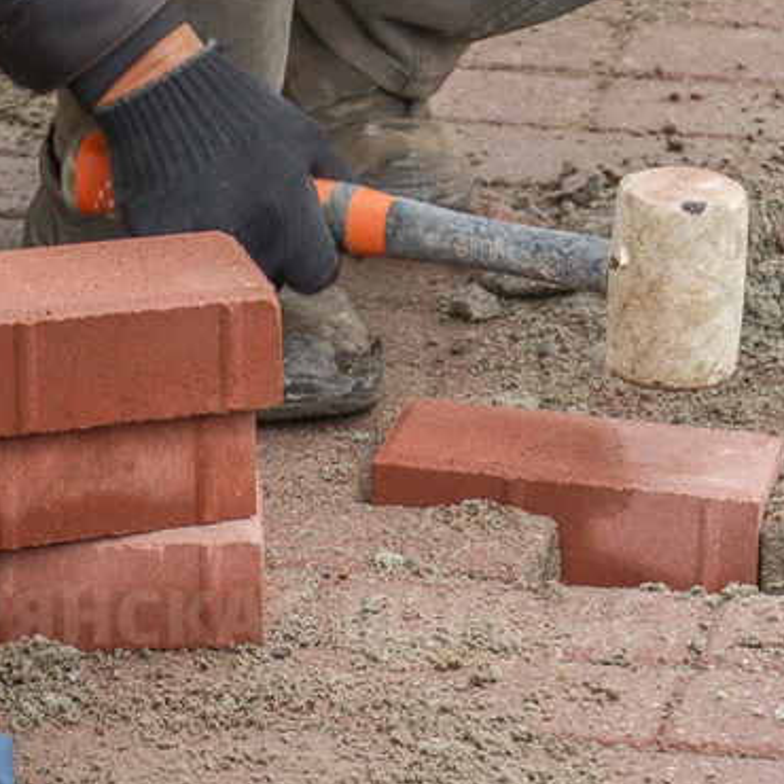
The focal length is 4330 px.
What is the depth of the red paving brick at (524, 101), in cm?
918.7
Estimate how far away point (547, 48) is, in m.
9.695
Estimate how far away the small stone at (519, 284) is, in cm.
767.6
